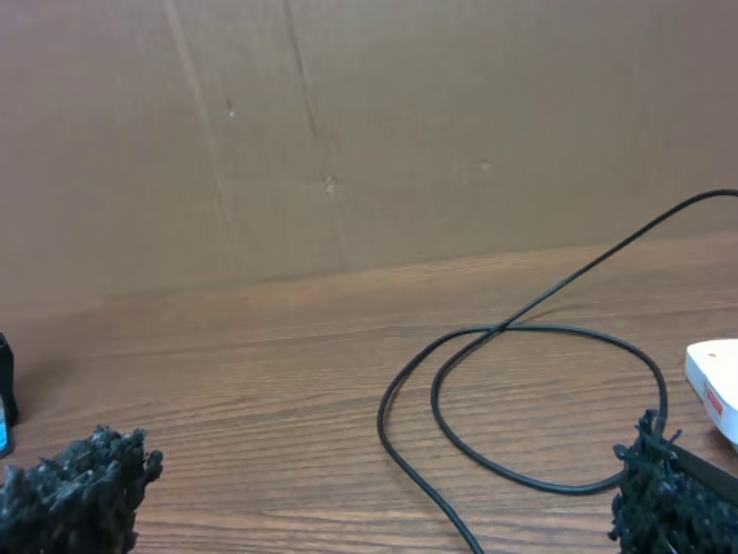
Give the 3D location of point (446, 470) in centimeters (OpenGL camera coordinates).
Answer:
(5.2, -12.9, -33.0)

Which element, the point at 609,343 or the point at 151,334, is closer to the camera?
the point at 609,343

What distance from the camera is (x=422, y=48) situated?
0.54 metres

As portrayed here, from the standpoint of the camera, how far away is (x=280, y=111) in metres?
0.60

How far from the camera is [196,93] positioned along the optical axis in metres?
0.61

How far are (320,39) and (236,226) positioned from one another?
10.29 inches

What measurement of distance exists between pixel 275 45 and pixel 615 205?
434mm

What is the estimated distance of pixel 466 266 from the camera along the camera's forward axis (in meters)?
0.60

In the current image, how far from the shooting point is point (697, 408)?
1.084ft

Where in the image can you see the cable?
(546, 328)

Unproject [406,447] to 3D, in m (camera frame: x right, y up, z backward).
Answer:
(0.027, -0.122, -0.357)

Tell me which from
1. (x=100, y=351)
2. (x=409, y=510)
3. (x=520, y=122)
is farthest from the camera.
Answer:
(x=100, y=351)

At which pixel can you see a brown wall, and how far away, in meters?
[362, 123], 0.588 meters

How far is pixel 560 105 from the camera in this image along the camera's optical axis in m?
0.54

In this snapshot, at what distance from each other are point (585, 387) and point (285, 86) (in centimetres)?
45.5

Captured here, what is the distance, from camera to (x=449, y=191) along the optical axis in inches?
23.70

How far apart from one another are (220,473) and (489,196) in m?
0.42

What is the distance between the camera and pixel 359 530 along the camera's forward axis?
0.996 feet

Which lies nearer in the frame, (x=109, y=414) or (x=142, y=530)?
(x=142, y=530)
